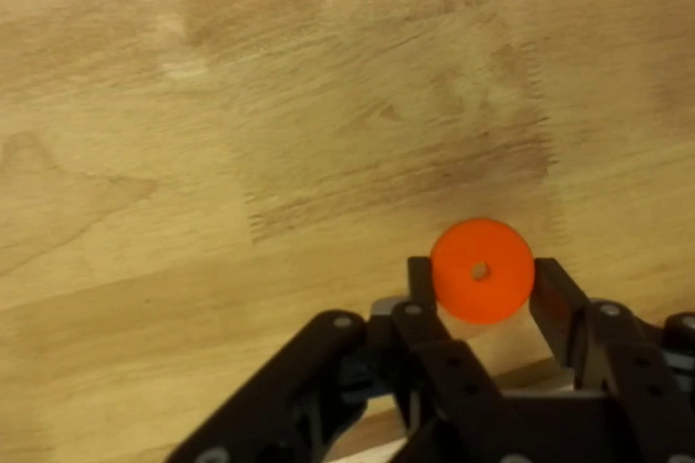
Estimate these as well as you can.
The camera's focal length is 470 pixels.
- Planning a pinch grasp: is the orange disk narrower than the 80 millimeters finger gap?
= yes
